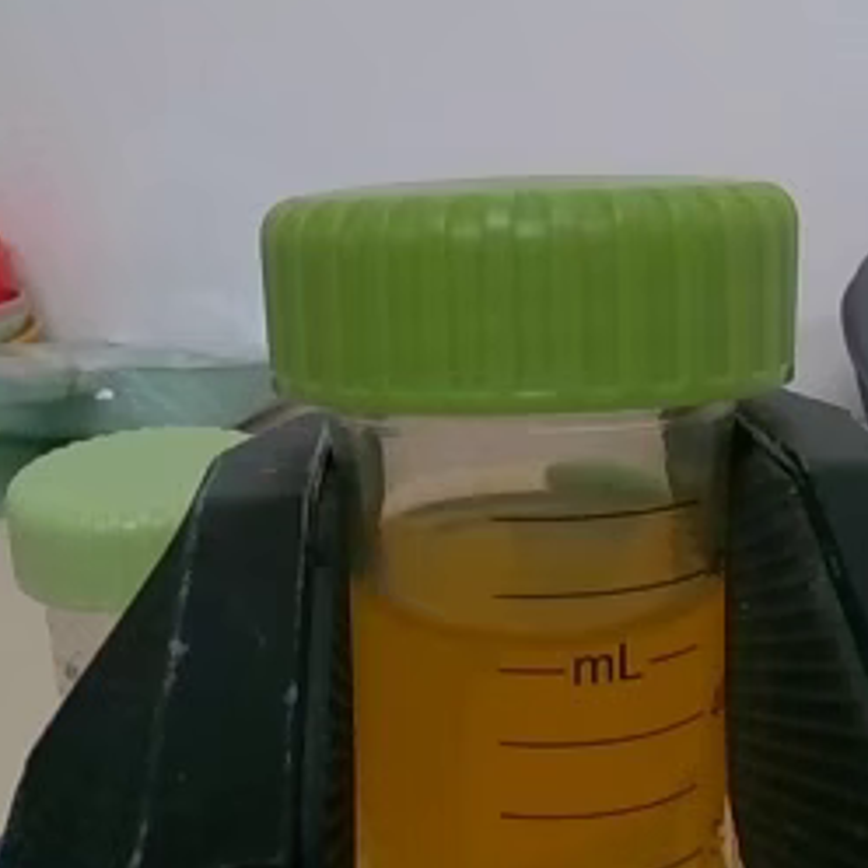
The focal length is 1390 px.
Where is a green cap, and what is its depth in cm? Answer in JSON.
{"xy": [502, 292], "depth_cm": 7.9}
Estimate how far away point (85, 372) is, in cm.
57.2
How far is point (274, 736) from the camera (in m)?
0.062
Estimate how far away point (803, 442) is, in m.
0.085
